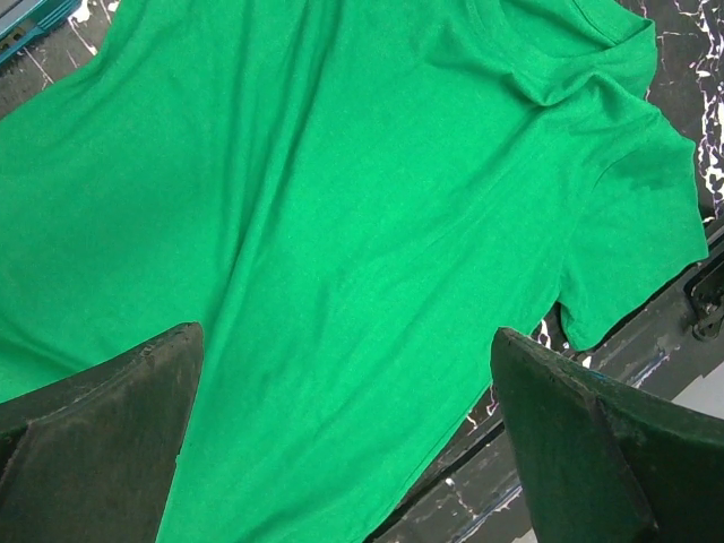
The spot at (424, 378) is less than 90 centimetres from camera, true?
Yep.
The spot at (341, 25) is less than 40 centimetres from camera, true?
Yep.
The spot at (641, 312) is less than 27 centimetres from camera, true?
Nope.
